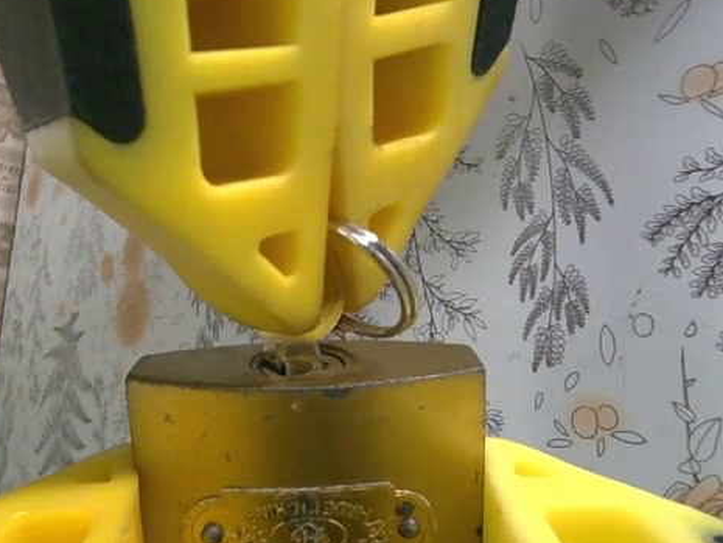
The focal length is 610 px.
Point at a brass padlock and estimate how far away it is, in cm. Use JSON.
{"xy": [314, 498], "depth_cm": 7.6}
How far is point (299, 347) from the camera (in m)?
0.08
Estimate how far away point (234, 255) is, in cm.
6.1
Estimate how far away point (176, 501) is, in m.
0.08
